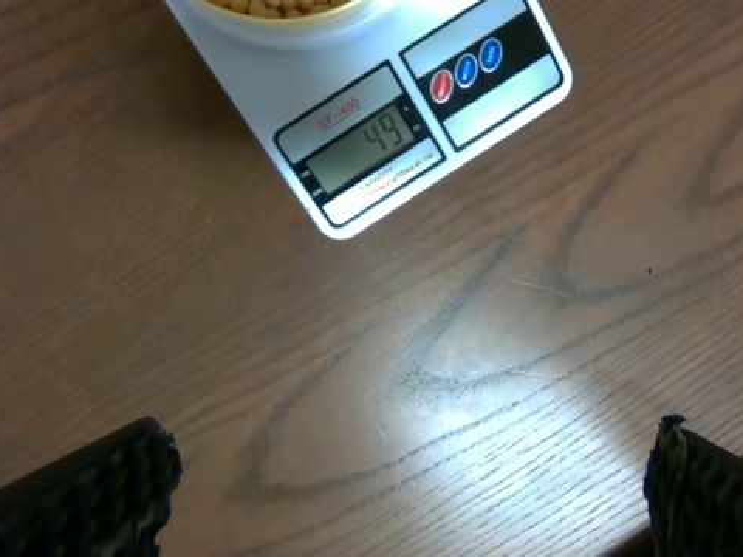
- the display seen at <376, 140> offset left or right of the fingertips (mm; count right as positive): -20
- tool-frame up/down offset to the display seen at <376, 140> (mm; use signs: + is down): -25
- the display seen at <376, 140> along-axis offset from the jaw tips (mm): 183
